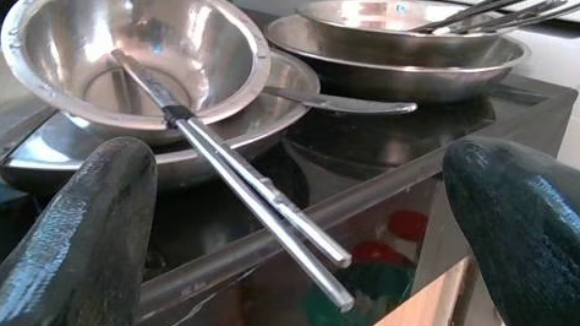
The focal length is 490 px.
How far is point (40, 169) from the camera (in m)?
0.168
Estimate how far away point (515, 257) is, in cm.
7.4
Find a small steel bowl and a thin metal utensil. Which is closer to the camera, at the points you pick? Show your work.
Small steel bowl: at (201, 45), depth: about 27.2 cm
Thin metal utensil: at (246, 183), depth: about 15.0 cm
Comparison: 15.0 < 27.2
Answer: thin metal utensil
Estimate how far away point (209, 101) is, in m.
0.250
